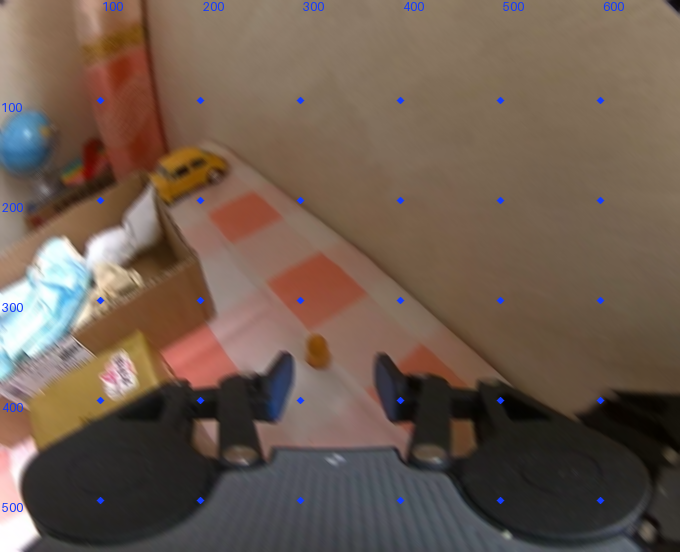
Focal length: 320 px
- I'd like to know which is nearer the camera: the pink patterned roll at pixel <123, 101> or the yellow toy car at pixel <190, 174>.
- The yellow toy car.
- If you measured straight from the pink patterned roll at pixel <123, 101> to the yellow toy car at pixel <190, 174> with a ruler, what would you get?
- About 45.8 cm.
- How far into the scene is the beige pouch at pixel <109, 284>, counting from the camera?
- About 18.2 cm.
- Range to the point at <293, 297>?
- About 23.9 cm.
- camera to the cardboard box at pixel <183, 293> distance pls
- About 18.2 cm.
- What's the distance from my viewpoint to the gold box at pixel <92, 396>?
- About 11.7 cm.
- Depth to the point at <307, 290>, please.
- About 24.4 cm.
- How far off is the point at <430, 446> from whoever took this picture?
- About 6.2 cm.
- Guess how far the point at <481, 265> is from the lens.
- About 19.0 cm.
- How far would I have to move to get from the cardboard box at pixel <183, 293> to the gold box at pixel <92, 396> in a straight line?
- About 8.6 cm.
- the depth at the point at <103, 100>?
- About 47.3 cm.
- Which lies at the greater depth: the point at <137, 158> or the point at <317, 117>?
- The point at <137, 158>.
